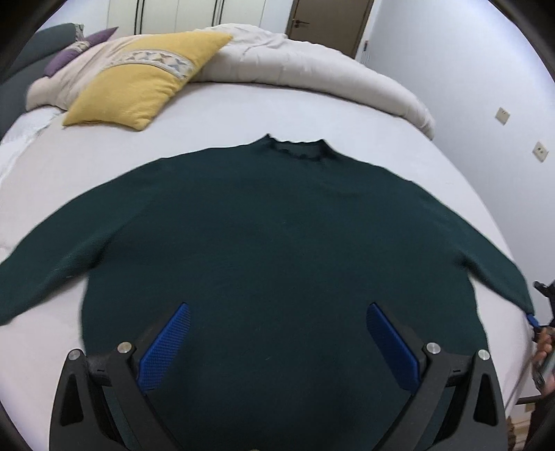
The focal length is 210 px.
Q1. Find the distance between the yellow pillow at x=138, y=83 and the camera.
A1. 0.290 meters

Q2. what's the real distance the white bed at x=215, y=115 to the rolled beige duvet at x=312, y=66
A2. 0.369 meters

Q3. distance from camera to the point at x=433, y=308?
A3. 0.185 meters

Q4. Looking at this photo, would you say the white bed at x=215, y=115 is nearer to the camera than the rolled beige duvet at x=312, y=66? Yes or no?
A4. yes

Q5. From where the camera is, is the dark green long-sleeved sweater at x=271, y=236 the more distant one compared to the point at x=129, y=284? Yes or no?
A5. yes

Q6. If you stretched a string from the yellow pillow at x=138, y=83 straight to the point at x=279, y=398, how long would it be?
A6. 0.569 meters

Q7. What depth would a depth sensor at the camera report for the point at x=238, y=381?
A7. 0.126 meters

